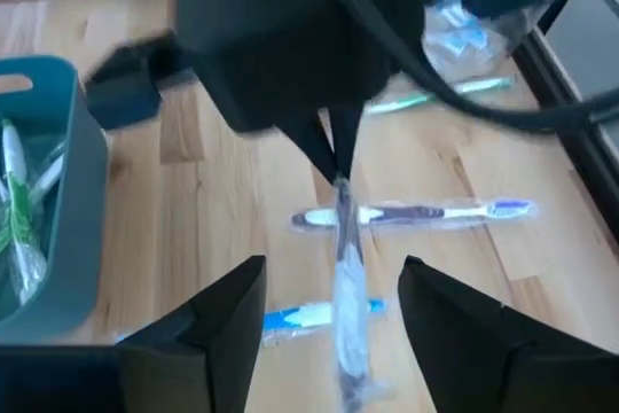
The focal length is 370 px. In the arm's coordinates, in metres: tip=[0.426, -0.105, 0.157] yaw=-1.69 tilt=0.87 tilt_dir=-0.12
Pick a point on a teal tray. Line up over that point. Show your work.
Teal tray: pixel (75, 213)
Where the gripper would land: (314, 353)
Gap right in the image ≈ -0.158 m
Gap up in the image ≈ 0.079 m
Image right, in the arm's axes = (cos(yaw), sin(yaw)) = (cos(-1.69), sin(-1.69)) = (-0.119, -0.993)
Image up, in the arm's axes = (-sin(yaw), cos(yaw)) = (0.993, -0.119)
Move = gap right × image right + gap up × image up = -0.158 × (-0.119, -0.993) + 0.079 × (0.993, -0.119) = (0.097, 0.147) m
New position = tip + move = (0.426, -0.105) + (0.097, 0.147) = (0.523, 0.042) m
Length of the move = √(0.097² + 0.147²) = 0.176 m
Lined up before moving (within 0.02 m)? 0.176 ≥ 0.02, so no
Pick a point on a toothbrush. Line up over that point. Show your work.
Toothbrush: pixel (316, 218)
Where the gripper would land: (314, 353)
Gap right in the image ≈ 0.004 m
Gap up in the image ≈ 0.101 m
Image right, in the arm's axes = (cos(yaw), sin(yaw)) = (cos(-1.69), sin(-1.69)) = (-0.119, -0.993)
Image up, in the arm's axes = (-sin(yaw), cos(yaw)) = (0.993, -0.119)
Move = gap right × image right + gap up × image up = 0.004 × (-0.119, -0.993) + 0.101 × (0.993, -0.119) = (0.100, -0.016) m
New position = tip + move = (0.426, -0.105) + (0.100, -0.016) = (0.526, -0.121) m
Length of the move = √(0.100² + (-0.016)²) = 0.101 m
Lined up before moving (within 0.02 m)? 0.101 ≥ 0.02, so no
